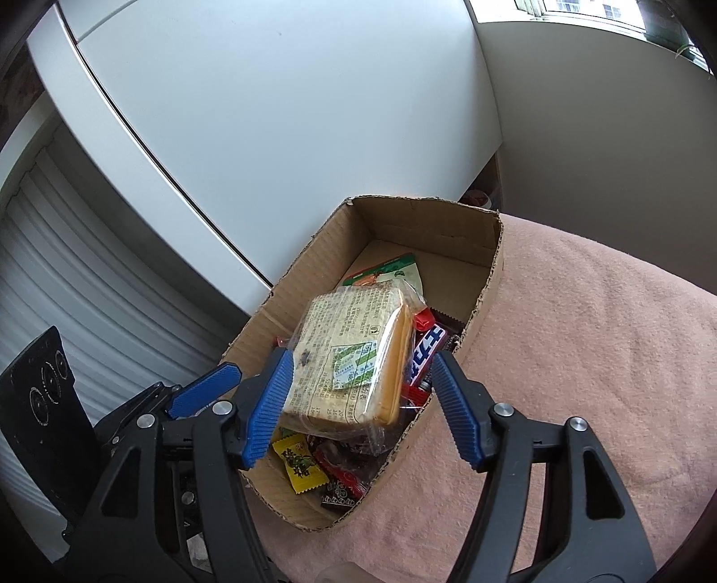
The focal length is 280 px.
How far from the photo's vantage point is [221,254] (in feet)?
0.781

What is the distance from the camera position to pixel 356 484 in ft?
0.501

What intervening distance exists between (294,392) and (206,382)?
5.9 centimetres

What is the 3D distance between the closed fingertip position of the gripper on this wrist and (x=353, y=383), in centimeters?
3.4

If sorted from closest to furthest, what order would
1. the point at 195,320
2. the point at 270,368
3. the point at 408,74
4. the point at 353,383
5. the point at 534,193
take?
1. the point at 270,368
2. the point at 353,383
3. the point at 408,74
4. the point at 195,320
5. the point at 534,193

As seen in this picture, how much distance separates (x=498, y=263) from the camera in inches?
6.77

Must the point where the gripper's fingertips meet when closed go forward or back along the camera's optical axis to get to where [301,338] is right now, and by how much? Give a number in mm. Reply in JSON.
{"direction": "forward", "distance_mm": 70}

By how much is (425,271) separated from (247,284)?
0.180 m

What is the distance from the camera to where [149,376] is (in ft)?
1.097

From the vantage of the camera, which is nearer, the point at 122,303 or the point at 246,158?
the point at 246,158

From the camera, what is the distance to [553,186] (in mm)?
538

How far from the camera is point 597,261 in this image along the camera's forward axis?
183 millimetres

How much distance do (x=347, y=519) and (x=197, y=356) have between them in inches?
15.09

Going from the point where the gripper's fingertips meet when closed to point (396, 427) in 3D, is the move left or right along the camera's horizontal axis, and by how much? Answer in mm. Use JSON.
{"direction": "right", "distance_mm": 21}

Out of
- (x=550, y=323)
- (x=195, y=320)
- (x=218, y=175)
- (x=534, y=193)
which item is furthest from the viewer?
(x=534, y=193)

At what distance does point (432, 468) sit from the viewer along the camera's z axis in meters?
0.160

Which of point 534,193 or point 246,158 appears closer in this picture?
point 246,158

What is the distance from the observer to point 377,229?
0.301 metres

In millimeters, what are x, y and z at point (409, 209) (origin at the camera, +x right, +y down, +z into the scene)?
(45, -69, 247)

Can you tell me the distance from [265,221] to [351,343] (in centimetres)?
16.4

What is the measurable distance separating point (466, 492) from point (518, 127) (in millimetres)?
690

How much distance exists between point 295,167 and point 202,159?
100mm

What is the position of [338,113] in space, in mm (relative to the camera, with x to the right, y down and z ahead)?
(-25, -194, 271)

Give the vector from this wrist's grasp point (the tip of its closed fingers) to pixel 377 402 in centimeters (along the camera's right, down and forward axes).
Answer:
(0.8, 2.9, 1.4)

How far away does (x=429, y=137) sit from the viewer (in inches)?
15.12

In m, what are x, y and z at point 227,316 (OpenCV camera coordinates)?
(-0.213, 0.053, 0.408)

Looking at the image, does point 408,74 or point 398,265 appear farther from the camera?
point 408,74
